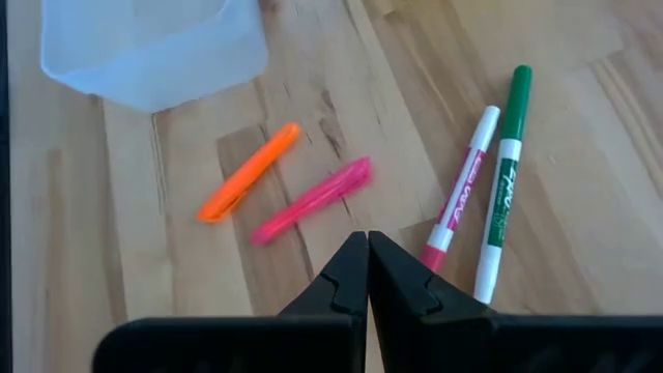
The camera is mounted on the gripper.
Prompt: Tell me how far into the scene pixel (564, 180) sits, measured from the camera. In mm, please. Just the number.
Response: 183

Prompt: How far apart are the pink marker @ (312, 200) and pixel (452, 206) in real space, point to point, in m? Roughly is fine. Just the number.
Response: 0.08

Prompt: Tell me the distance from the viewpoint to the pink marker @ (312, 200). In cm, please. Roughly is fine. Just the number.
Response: 20

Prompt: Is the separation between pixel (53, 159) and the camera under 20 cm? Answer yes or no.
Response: No

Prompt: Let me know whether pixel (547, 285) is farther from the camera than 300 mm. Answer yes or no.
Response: No

